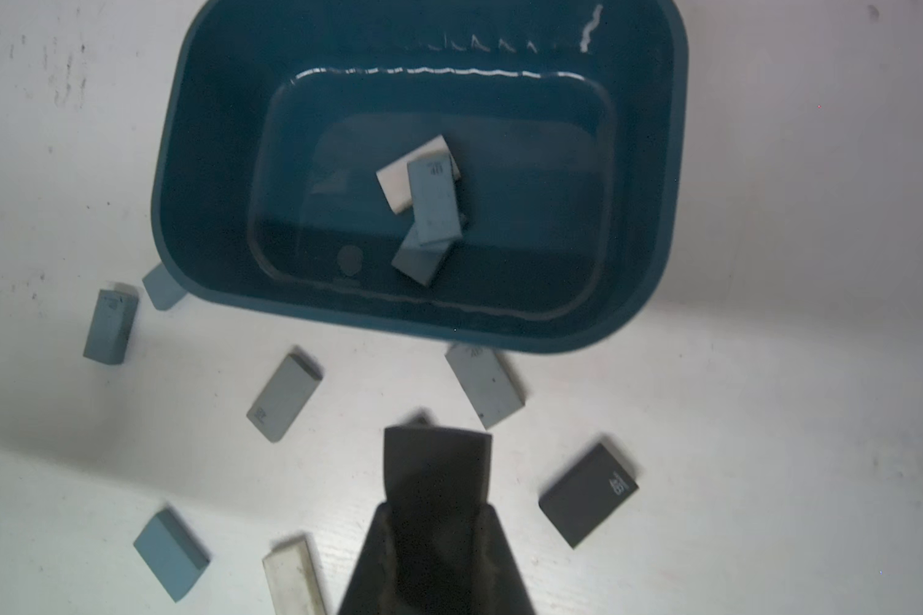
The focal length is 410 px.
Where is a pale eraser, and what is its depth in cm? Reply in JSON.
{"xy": [290, 572], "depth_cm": 23.7}
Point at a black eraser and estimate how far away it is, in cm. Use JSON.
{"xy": [597, 485], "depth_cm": 20.8}
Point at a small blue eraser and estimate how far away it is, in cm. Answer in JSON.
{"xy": [175, 559], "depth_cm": 25.2}
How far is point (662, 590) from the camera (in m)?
0.205
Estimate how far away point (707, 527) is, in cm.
20.4
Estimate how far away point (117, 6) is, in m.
0.320
